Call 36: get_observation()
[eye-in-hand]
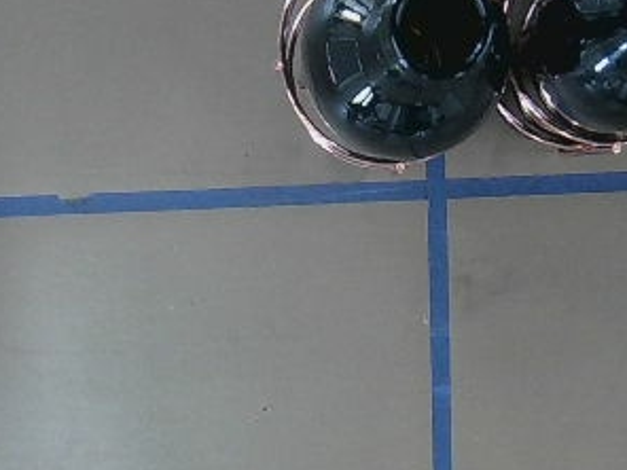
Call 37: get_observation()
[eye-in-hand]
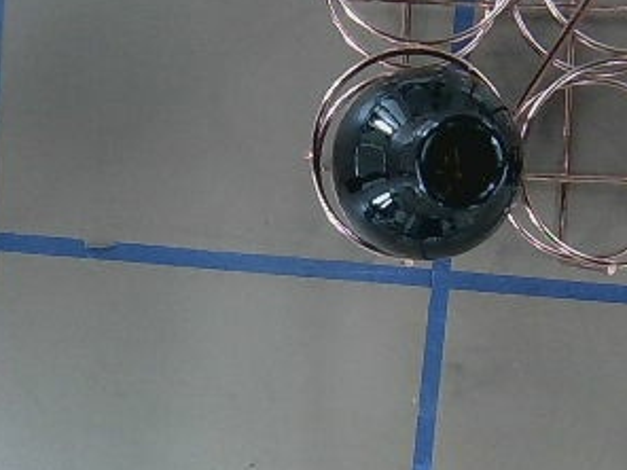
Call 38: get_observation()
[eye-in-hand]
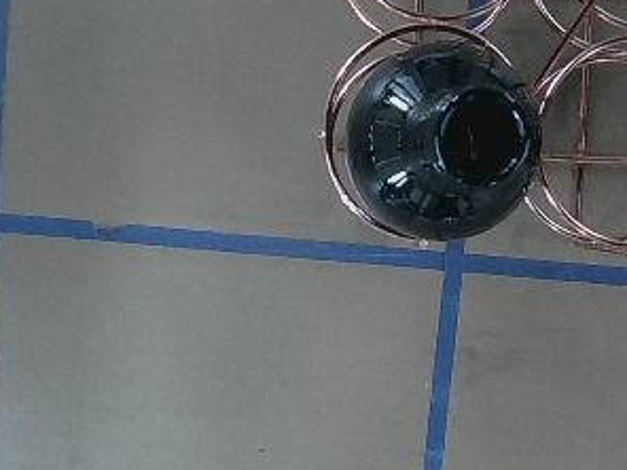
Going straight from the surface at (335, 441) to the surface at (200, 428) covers 2.9 inches.
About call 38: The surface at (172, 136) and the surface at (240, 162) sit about 1.5 inches from each other.
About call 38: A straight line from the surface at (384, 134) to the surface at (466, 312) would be 7.6 inches long.
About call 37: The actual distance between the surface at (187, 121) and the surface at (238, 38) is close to 2.0 inches.
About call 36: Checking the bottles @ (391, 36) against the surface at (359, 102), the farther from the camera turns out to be the surface at (359, 102).
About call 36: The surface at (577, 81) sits 13.2 inches from the camera.
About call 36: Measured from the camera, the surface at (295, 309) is 19.8 inches away.
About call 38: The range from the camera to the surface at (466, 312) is 20.1 inches.
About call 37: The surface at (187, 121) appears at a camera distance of 20.7 inches.
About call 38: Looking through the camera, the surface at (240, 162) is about 20.3 inches away.
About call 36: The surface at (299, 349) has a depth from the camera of 19.8 inches.
